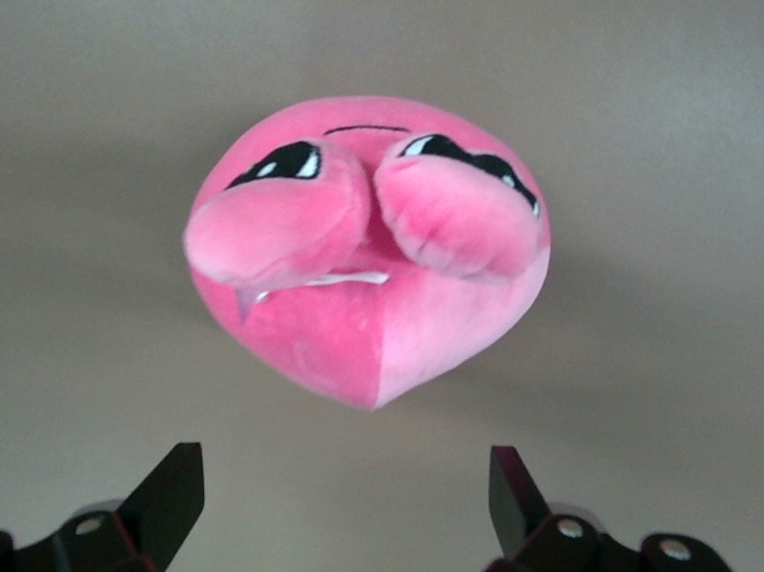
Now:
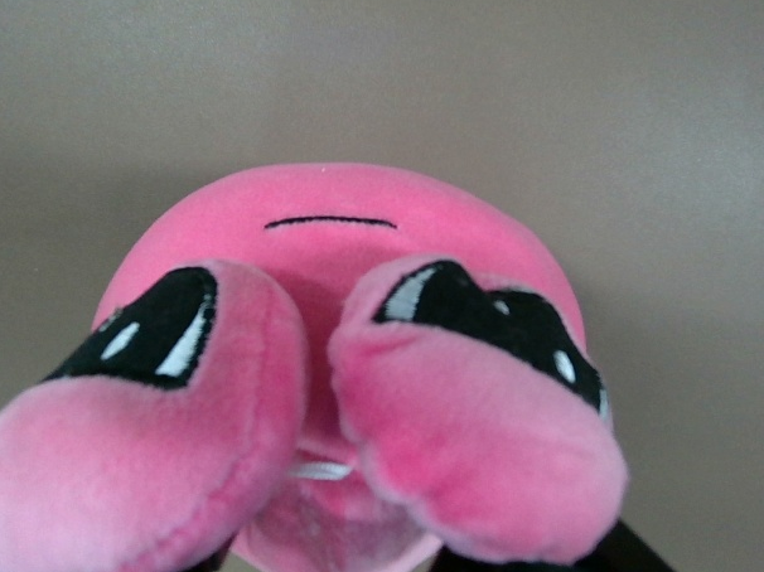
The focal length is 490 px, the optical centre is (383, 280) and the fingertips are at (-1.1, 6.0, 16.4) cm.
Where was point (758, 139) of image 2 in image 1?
[692, 77]
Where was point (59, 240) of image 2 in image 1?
[142, 169]
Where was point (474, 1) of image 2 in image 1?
out of view
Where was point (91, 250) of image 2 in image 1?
[167, 176]
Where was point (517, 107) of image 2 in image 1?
[500, 55]
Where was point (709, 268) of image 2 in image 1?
[653, 183]
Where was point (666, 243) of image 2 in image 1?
[619, 163]
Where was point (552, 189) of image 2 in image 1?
[529, 121]
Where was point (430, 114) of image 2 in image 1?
[431, 61]
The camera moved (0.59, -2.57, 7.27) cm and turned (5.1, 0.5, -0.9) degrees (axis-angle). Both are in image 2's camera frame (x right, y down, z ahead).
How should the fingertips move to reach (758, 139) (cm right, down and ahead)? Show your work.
Match in image 1: (692, 77)
Lens distortion: small
Corrected for the turn = (692, 77) rotated by (-5.1, -0.5, 0.9) degrees = (679, 132)
Shift in x = 679 − 758 = -79 px
Pixels from centre = 679 − 383 = 296 px
Depth = (focal length × move right − pixels from centre × move ahead) / shift = (490 × 0.59 − 296 × 7.27) / (-79) = (289.1 − 2151.92) / (-79) = -1862.82 / (-79) = 23.6 cm
Right of the camera ≈ 18.3 cm
Down from the camera ≈ -6.9 cm
From the fingertips = (right, down, depth) − fingertips = (18.3, -6.9, 23.6) − (-1.1, 6.0, 16.4) = (19.4, -12.9, 7.2) cm
Between the fingers? no
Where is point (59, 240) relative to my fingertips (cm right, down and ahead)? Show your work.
Match in image 1: (142, 169)
Lens distortion: small
Corrected for the turn = (142, 169) rotated by (-5.1, -0.5, 0.9) degrees = (142, 210)
Shift in x = 142 − 59 = 83 px
Pixels from centre = 142 − 383 = -241 px
Depth = (focal length × move right − pixels from centre × move ahead) / shift = (490 × 0.59 − (-241) × 7.27) / 83 = (289.1 − (-1752.07)) / 83 = 2041.17 / 83 = 24.6 cm
Right of the camera ≈ -16.5 cm
Down from the camera ≈ -2.1 cm
From the fingertips = (right, down, depth) − fingertips = (-16.5, -2.1, 24.6) − (-1.1, 6.0, 16.4) = (-15.4, -8.1, 8.2) cm
Between the fingers? no
